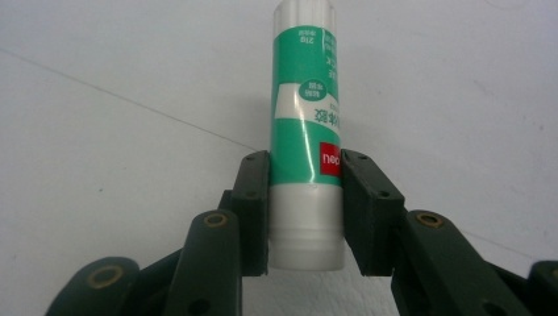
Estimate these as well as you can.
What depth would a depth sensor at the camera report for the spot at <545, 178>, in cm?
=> 14.8cm from the camera.
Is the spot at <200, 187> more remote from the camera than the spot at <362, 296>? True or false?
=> true
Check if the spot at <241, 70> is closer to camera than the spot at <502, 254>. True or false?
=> false
